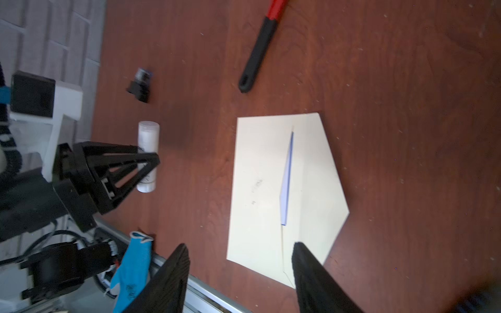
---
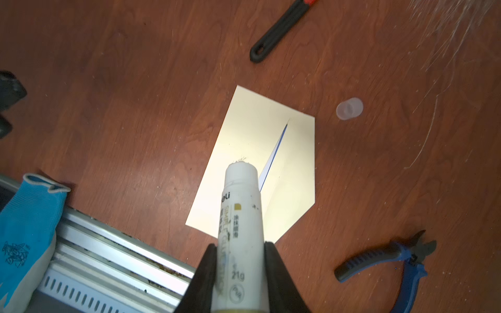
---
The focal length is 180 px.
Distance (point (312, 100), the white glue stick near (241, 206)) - 23.1 centimeters
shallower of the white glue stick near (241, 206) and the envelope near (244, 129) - the white glue stick
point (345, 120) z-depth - 27.2 centimeters
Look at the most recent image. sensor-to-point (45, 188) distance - 27.2 centimeters
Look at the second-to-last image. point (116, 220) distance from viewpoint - 46.6 centimeters
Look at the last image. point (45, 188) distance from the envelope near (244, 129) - 32.0 centimeters
